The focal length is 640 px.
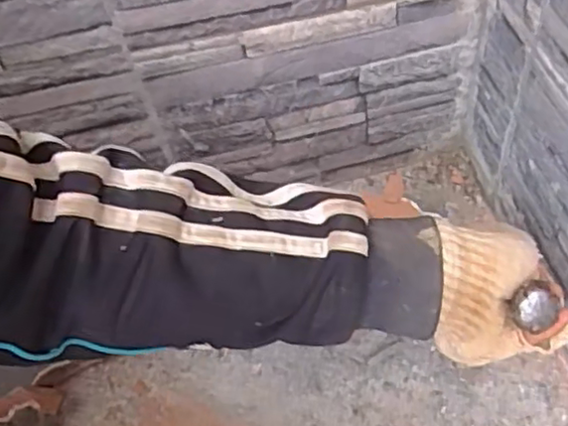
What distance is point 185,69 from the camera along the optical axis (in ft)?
1.452

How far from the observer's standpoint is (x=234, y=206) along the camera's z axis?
1.118ft

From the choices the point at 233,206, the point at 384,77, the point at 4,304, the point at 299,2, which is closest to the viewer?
the point at 4,304

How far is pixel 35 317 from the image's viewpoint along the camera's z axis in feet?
1.002

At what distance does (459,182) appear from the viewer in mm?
567

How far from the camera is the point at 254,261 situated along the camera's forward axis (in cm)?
33.0

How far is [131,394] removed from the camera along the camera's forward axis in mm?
519

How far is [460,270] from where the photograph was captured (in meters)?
0.349

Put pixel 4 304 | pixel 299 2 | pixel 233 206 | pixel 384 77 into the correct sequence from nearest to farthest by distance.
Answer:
pixel 4 304, pixel 233 206, pixel 299 2, pixel 384 77

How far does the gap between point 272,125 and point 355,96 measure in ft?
0.229

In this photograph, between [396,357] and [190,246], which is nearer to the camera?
[190,246]

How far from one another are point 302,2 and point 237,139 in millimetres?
129

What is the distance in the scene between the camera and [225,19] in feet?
1.365

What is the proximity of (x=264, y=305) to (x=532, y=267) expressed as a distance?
16.1 cm

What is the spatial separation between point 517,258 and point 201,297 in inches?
7.19

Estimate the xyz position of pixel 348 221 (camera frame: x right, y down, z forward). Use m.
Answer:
(0.035, 0.005, 0.336)

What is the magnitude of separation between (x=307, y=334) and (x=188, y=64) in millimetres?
202

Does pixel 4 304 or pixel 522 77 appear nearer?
pixel 4 304

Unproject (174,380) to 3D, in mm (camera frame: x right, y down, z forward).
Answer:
(-83, 131, 521)

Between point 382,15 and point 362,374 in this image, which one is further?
point 362,374

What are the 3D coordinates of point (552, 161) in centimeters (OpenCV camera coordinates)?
(18.2, -3.5, 41.0)

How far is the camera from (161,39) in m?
0.419

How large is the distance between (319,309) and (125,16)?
0.215m
